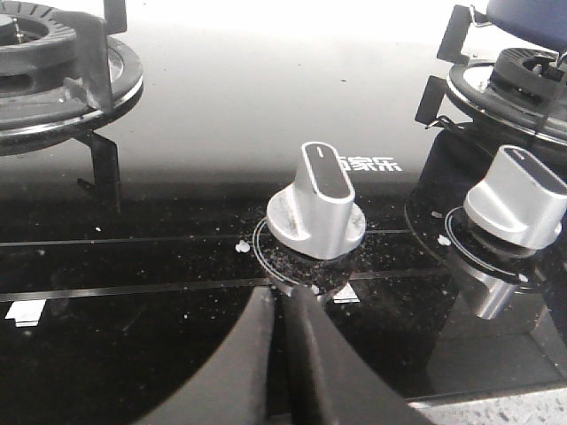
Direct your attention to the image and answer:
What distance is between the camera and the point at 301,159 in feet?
0.61

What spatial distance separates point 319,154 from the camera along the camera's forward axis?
18.6cm

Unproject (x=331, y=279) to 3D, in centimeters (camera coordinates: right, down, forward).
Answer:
(2.0, 3.5, 18.1)

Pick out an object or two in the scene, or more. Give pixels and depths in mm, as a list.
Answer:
- silver control knob (317, 204): 164 mm

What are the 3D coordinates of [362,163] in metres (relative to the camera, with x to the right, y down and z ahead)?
(0.048, -0.019, 0.267)

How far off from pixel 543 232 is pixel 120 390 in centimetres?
17.8

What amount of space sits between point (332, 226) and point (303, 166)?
0.098 ft

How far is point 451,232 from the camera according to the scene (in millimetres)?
217

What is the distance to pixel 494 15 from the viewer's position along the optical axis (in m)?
0.34

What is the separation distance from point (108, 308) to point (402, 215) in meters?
0.14

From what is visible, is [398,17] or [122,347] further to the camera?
[398,17]

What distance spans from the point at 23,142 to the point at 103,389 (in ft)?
0.52

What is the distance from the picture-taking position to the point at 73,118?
0.25 metres

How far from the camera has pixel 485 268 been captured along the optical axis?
0.20 meters

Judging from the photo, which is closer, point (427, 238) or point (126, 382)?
point (126, 382)

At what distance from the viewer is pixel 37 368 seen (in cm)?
13.4

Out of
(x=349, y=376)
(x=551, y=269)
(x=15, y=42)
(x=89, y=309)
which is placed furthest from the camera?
(x=15, y=42)

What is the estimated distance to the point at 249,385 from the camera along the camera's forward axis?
0.217 feet
